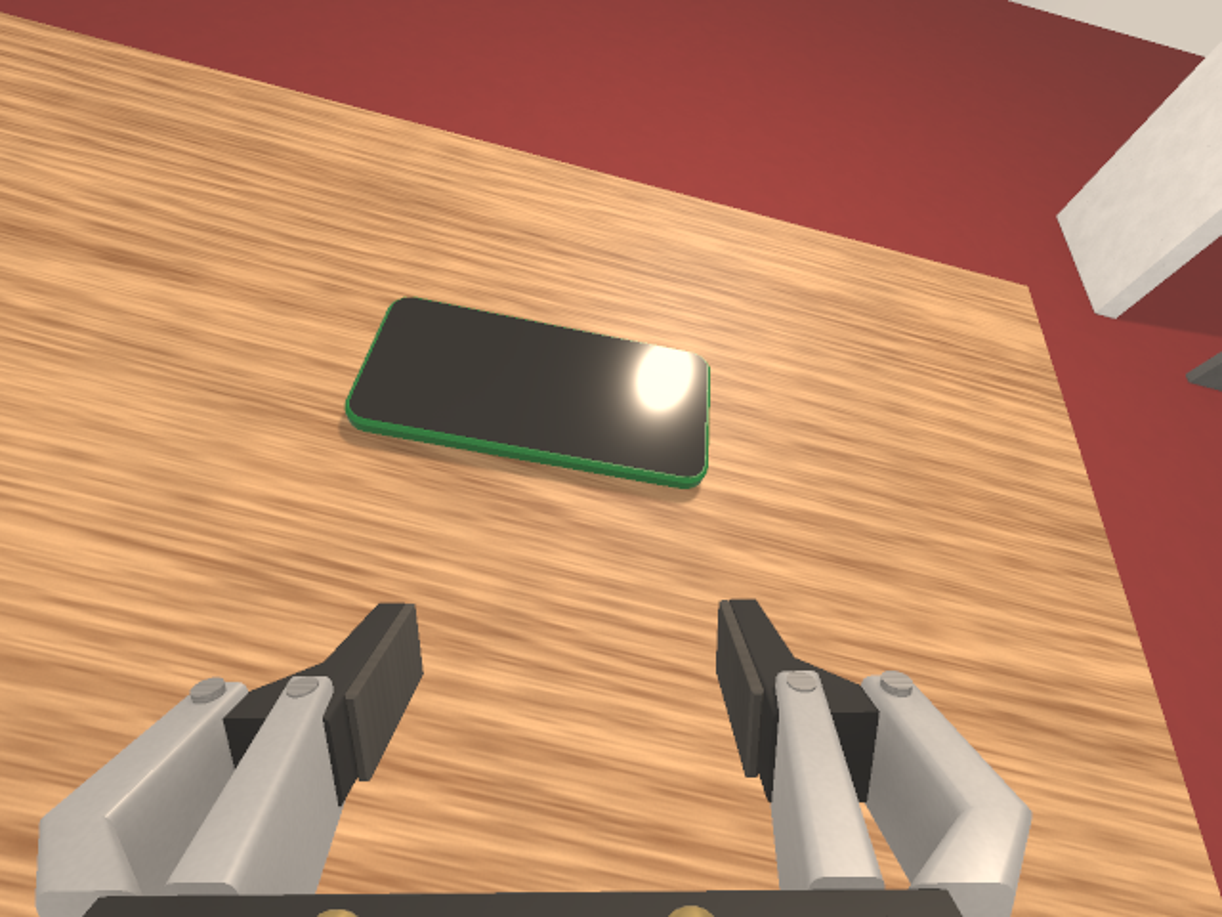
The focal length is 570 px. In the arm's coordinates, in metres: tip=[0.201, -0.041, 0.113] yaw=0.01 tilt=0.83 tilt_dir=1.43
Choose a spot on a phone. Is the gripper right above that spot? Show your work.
Phone: at (535, 394)
Going straight down, the gripper lands at: (547, 690)
Gap right in the picture ≈ -0.011 m
Gap up in the picture ≈ 0.111 m
Picture right, in the arm's axes = (cos(yaw), sin(yaw)) = (cos(0.01), sin(0.01)) = (1.000, 0.010)
Picture up, in the arm's axes = (-sin(yaw), cos(yaw)) = (-0.010, 1.000)
Move = gap right × picture right + gap up × picture up = -0.011 × (1.000, 0.010) + 0.111 × (-0.010, 1.000) = (-0.012, 0.111) m
Target = tip + move = (0.201, -0.041) + (-0.012, 0.111) = (0.189, 0.070) m
Distance to move = √((-0.012)² + 0.111²) = 0.112 m
Lined up (within 0.02 m)? 0.112 ≥ 0.02, so no
